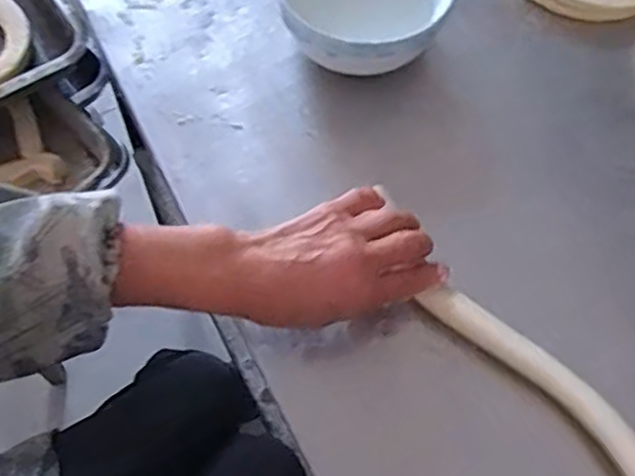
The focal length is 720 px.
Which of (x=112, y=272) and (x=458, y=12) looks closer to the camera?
(x=112, y=272)

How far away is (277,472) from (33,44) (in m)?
0.52

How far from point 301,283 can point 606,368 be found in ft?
0.82

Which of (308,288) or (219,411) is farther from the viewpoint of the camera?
(219,411)

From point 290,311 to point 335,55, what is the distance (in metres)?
0.24

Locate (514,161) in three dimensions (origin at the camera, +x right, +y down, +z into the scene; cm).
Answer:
(16.4, -6.5, 61.8)

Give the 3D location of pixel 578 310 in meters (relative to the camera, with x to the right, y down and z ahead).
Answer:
(0.201, 0.057, 0.575)

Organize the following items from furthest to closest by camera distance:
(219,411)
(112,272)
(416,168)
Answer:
(219,411)
(416,168)
(112,272)

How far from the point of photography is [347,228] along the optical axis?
48.8cm

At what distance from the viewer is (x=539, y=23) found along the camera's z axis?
27.49 inches

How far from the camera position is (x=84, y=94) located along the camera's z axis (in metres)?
0.81

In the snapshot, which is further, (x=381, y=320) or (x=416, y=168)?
(x=416, y=168)

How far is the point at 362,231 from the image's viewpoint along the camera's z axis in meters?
0.49

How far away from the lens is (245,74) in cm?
65.7

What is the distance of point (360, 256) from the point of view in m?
0.48

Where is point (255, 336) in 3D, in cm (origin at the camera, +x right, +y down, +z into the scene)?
(-4.8, 7.4, 54.0)

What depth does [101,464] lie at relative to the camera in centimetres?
70.6

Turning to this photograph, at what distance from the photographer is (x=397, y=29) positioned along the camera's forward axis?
592mm

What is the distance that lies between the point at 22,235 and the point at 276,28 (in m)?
0.36

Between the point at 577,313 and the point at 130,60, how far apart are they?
0.45m

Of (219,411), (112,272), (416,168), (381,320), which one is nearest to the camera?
(112,272)

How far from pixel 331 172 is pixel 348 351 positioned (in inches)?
6.23

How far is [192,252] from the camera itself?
1.521 ft
